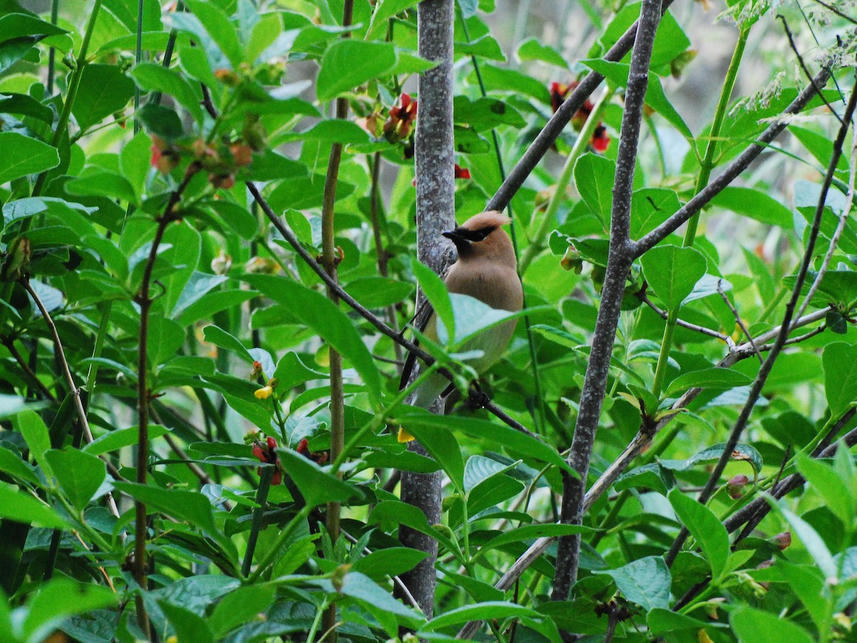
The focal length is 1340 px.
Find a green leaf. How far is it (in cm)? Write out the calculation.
Pixel: (488, 434)
Edges: (399, 416), (574, 471)
Size in pixels = sqrt((574 - 399)**2 + (471 - 416)**2) = 183 px
Actual size ~ 9.6 cm
Distance from the camera = focal length * actual size / size in pixels = 1340 * 9.6 / 183 = 70.3 cm
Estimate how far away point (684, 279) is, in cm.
90.1
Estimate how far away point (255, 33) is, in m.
0.673
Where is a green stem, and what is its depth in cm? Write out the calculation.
Pixel: (700, 184)
Edges: (654, 393), (741, 30)
Size in pixels = sqrt((741 - 654)**2 + (393 - 30)**2) = 373 px
Actual size ~ 26.1 cm
Distance from the camera = focal length * actual size / size in pixels = 1340 * 26.1 / 373 = 93.8 cm
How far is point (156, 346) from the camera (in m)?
0.796
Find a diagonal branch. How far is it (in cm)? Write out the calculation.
Pixel: (730, 170)
Edges: (635, 256), (831, 73)
Size in pixels = sqrt((831 - 635)**2 + (256 - 73)**2) = 268 px
Actual size ~ 17.1 cm
Distance from the camera = focal length * actual size / size in pixels = 1340 * 17.1 / 268 = 85.5 cm
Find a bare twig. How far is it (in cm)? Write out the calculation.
Pixel: (146, 391)
Edges: (138, 624), (193, 161)
Size in pixels = sqrt((193 - 138)**2 + (624 - 161)**2) = 466 px
Actual size ~ 24.9 cm
Distance from the camera = focal length * actual size / size in pixels = 1340 * 24.9 / 466 = 71.6 cm
